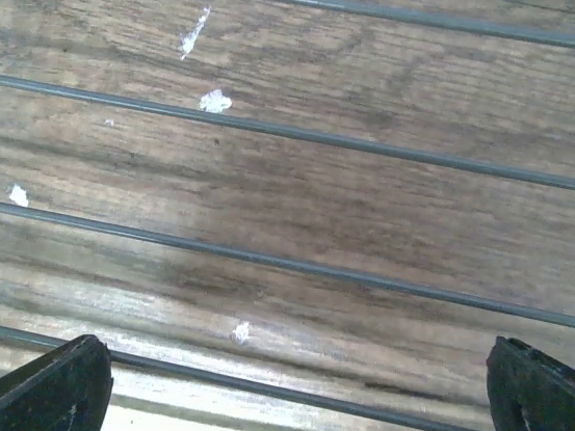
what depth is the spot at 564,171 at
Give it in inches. Close to 4.3 in.
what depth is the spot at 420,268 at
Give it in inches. Close to 4.5 in.
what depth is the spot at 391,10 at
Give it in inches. Close to 4.2 in.
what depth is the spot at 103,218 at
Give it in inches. Close to 4.6 in.
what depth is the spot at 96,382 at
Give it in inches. Close to 3.6 in.
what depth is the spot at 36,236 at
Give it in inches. Close to 4.7 in.
